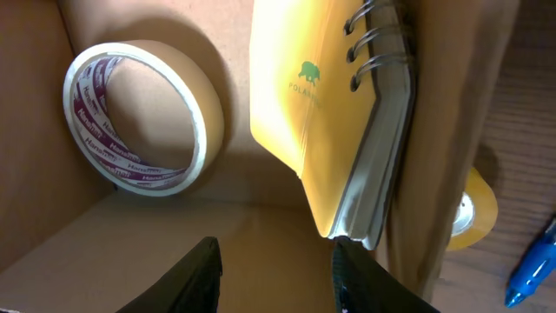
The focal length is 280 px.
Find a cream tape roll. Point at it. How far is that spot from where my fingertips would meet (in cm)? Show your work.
Where the fingertips would meet: pixel (274, 258), depth: about 9.5 cm
Cream tape roll: pixel (148, 179), depth: about 18.2 cm
Forward = object depth - fingertip depth = 18.2 - 9.5 = 8.7 cm
Right of the fingertips: about -8.2 cm
Down from the fingertips: about -1.9 cm
Distance = sqrt(forward^2 + right^2 + down^2) = sqrt(8.7^2 + (-8.2)^2 + (-1.9)^2) = 12.1 cm
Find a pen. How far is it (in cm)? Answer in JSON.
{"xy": [537, 265], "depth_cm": 15.9}
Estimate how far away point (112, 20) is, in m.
0.159
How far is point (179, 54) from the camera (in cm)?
15.4
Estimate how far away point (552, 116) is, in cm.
13.3
